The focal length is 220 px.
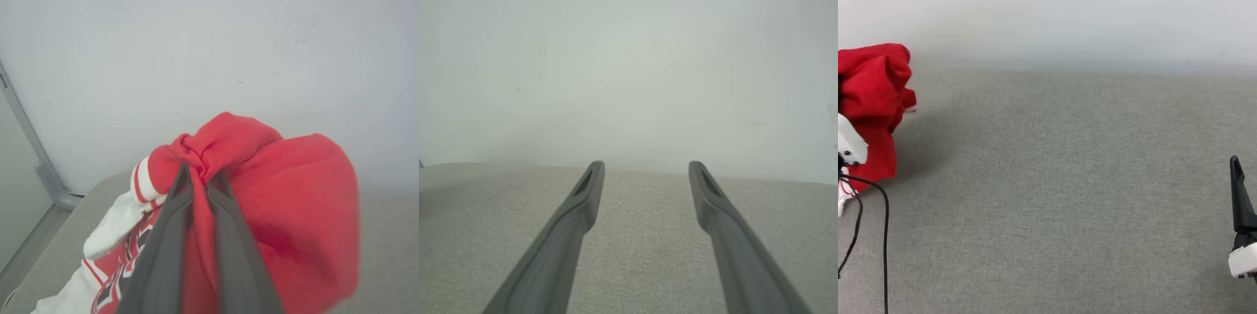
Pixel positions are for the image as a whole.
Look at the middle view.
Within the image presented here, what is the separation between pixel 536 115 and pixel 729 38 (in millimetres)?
551

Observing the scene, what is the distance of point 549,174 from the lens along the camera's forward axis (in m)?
0.489

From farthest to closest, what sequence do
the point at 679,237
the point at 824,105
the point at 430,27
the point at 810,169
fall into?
1. the point at 430,27
2. the point at 810,169
3. the point at 824,105
4. the point at 679,237

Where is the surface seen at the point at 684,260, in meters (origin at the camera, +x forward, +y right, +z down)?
(0.258, 0.069, 0.128)

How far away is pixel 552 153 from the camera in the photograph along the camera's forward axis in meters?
0.700

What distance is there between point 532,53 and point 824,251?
2.340 feet

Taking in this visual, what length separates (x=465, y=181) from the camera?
48.4 cm

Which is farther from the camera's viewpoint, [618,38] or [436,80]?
[436,80]

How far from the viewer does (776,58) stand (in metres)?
0.428

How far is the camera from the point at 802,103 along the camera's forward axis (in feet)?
1.488

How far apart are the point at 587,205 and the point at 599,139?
55.8 centimetres

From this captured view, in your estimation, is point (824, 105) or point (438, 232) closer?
point (438, 232)

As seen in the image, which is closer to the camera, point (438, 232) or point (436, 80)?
point (438, 232)

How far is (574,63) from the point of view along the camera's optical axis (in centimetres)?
54.6

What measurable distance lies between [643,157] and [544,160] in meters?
0.336

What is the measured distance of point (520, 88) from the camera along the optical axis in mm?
620

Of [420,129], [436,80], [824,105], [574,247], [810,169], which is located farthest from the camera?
[420,129]

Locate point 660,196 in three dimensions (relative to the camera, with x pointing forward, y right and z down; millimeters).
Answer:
(375, 57, 70)

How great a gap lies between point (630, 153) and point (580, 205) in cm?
54.7

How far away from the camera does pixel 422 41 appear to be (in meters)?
0.628

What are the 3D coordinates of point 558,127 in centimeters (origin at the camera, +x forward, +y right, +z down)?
(64.7, -20.7, -9.0)

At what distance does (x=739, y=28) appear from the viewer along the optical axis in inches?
16.65

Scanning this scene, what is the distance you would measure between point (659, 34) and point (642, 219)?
15.77 inches
